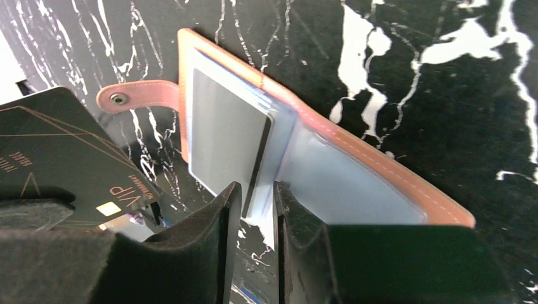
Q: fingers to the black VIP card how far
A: approximately 3.5 inches
